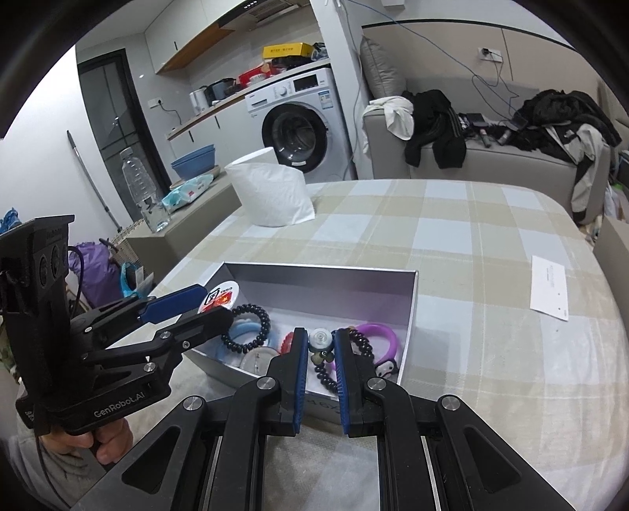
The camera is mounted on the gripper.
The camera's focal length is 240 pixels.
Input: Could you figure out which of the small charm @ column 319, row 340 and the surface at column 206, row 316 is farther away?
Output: surface at column 206, row 316
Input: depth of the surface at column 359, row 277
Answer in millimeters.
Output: 174
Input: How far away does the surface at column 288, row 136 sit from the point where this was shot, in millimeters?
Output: 1367
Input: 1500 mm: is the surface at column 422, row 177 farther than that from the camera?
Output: No.
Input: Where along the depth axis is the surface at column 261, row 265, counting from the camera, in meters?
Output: 0.210
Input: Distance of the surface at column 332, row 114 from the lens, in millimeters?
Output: 1143
